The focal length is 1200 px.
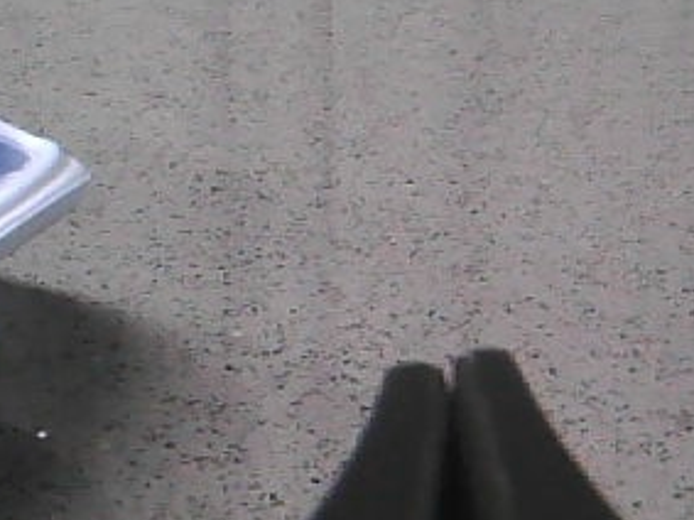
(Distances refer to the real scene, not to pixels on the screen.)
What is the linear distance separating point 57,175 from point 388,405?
8.67 inches

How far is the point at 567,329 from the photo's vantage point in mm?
384

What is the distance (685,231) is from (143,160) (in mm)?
208

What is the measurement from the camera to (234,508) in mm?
329

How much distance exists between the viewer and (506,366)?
11.3cm

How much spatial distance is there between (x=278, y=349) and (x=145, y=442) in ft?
0.167

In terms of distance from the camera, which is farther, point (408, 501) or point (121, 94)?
point (121, 94)

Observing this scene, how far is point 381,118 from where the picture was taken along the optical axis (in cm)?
49.8

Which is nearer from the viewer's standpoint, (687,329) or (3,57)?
(687,329)

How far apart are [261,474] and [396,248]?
0.111 meters

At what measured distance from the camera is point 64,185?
30.6 cm

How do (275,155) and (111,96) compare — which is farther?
(111,96)

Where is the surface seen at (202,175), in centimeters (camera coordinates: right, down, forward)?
(-5.5, -3.2, 46.3)

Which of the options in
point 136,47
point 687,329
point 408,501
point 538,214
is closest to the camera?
point 408,501

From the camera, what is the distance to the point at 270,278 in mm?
410

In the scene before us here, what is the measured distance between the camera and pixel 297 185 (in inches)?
18.01

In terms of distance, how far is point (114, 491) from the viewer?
33.5 cm

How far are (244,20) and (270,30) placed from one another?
17mm

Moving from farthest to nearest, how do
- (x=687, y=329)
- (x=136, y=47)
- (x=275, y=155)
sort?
(x=136, y=47) → (x=275, y=155) → (x=687, y=329)

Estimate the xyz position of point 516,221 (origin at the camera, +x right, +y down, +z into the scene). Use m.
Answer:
(0.062, -0.014, 0.435)

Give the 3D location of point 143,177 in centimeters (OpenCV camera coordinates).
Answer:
(-7.7, -3.2, 46.4)

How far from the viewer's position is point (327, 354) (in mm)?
378

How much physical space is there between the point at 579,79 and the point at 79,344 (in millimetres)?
256
